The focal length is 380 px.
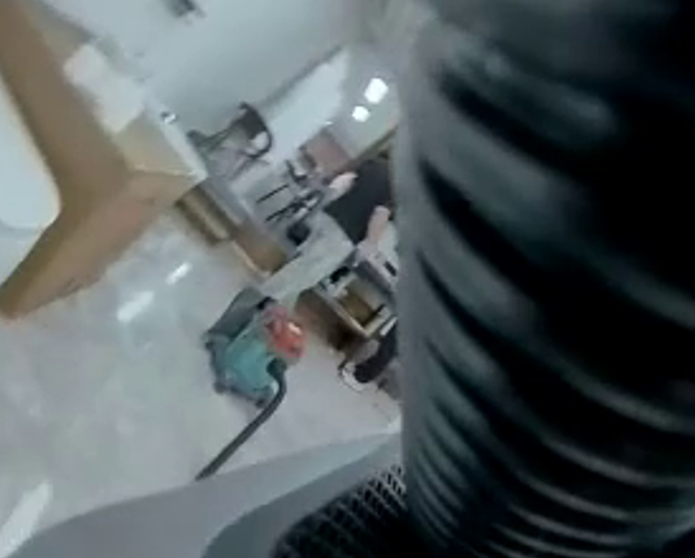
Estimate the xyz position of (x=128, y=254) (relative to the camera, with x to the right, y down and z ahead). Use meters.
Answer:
(-1.159, -0.108, 2.049)

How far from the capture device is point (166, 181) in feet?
4.39

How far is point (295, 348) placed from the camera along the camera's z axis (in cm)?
193.1

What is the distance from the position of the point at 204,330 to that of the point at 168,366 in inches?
19.38

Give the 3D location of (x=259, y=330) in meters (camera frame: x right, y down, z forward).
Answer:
(-0.417, 0.245, 1.913)

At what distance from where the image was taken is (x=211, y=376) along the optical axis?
1.92 metres

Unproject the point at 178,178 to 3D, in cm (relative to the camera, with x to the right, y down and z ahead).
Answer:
(-62.9, -35.0, 142.6)

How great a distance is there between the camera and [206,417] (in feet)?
5.45

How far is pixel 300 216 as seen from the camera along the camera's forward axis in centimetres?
458.7

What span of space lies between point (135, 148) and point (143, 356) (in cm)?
83.9

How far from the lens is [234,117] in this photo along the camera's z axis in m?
4.14

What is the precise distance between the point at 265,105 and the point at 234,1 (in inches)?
98.14

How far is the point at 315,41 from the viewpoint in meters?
3.79

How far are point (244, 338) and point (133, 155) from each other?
1.05 meters

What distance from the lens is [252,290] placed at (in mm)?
2088

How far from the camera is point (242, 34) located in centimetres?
260.6
